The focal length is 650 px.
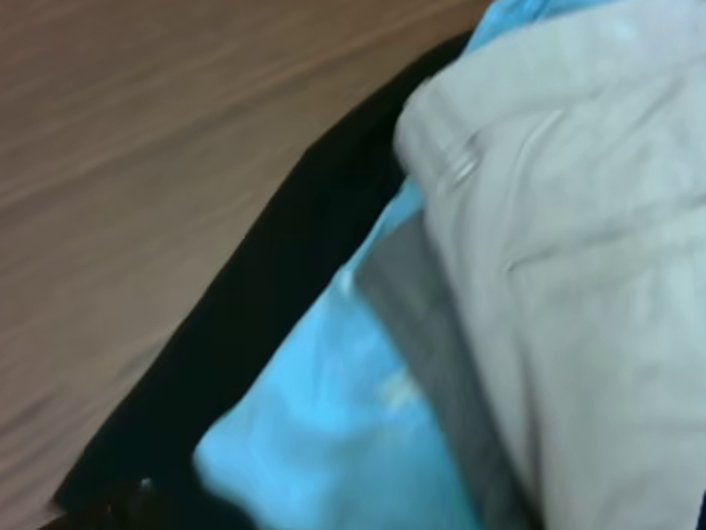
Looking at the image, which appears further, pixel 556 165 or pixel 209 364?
pixel 209 364

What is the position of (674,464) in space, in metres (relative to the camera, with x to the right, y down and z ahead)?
(0.114, 0.071, 0.217)

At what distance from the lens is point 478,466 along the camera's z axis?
0.243 meters

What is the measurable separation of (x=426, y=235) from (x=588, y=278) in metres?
0.069

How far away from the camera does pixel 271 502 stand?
0.257 meters

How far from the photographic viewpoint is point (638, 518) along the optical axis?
212 mm

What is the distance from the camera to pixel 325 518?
0.826ft

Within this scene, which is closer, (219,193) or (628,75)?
(628,75)

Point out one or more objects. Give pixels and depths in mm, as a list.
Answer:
- grey garment (438, 348): 253 mm
- black garment (247, 280): 298 mm
- light blue garment (319, 442): 263 mm

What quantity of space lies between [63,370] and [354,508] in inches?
5.58

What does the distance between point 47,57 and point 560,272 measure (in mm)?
269

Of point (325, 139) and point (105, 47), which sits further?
point (105, 47)

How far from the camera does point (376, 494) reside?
25.4cm

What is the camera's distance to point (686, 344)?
0.756ft

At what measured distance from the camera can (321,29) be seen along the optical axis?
336mm

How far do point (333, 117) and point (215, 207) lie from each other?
0.235ft

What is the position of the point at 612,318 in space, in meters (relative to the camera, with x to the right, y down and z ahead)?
(0.097, 0.020, 0.232)

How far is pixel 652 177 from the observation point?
25.2 cm
